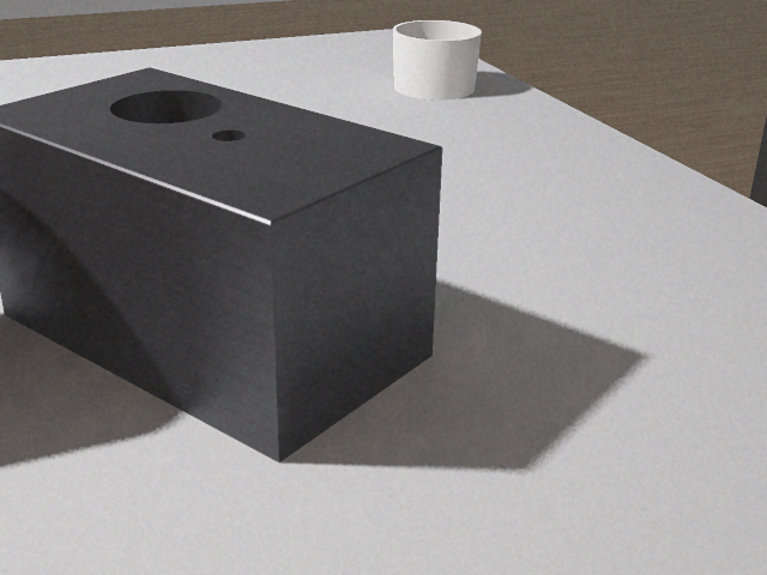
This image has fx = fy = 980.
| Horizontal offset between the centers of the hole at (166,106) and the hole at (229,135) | 29 mm |
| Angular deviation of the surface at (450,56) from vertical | 3° |
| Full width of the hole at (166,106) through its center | 29 mm |
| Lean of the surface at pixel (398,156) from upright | 89° |
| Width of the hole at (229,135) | 8 mm |
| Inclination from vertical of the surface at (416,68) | 3° |
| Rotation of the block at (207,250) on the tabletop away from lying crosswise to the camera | 38° |
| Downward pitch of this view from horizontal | 28° |
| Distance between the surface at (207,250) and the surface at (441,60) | 270 mm |
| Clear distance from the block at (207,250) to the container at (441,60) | 185 mm |
